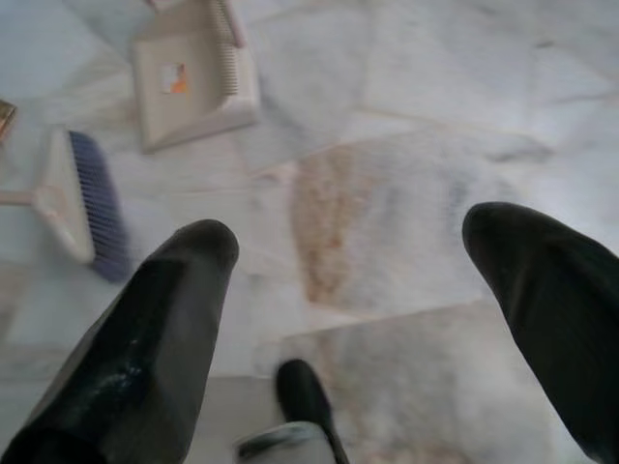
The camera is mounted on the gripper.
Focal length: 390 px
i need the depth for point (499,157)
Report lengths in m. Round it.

0.71m

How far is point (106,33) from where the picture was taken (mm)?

834mm

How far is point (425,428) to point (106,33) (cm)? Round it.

98cm

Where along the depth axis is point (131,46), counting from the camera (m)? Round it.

0.82m

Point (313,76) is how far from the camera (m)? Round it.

0.78m

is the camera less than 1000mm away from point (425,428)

yes

